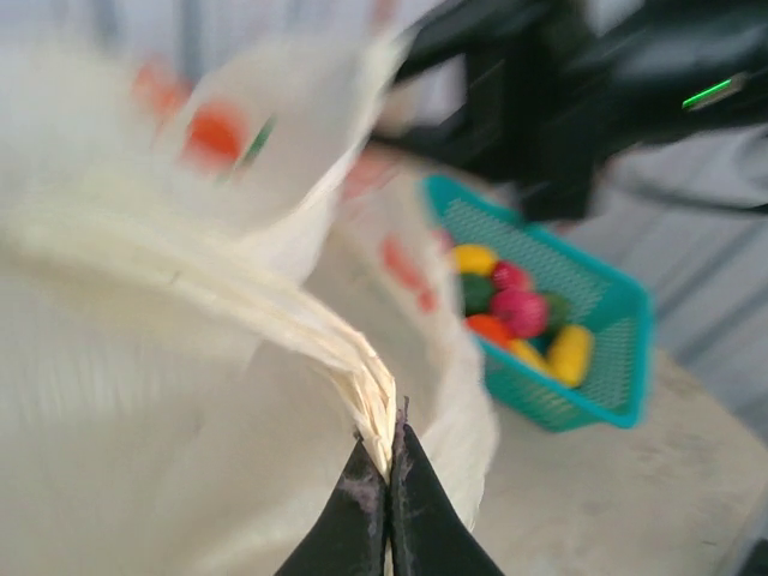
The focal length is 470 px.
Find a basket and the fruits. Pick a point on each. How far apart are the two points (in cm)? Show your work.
Basket: pixel (624, 360), depth ≈ 54.9 cm
Fruits: pixel (519, 310), depth ≈ 58.4 cm
Offset in the image plane ≈ 12.9 cm
Depth offset = 58.4 − 54.9 = 3.5 cm
Distance = √(offset in the image plane² + depth offset²) = √(12.9² + 3.5²) = 13.4 cm
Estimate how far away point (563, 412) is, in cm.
51.3
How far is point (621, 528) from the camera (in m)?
0.499
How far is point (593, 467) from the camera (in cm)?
54.0
